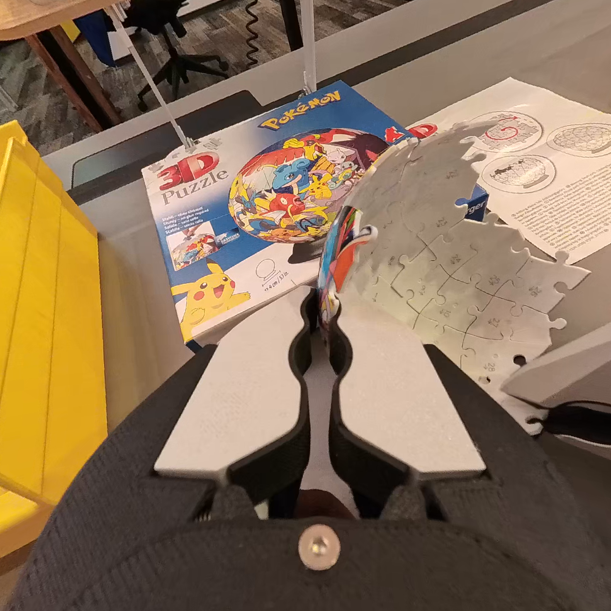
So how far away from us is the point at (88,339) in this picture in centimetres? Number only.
23.9

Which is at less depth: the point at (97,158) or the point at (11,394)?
point at (11,394)

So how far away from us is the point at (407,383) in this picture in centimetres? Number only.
8.0

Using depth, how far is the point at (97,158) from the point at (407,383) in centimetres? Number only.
52.6

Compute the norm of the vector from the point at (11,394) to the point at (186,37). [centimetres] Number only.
408.2

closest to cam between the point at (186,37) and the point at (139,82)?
point at (139,82)

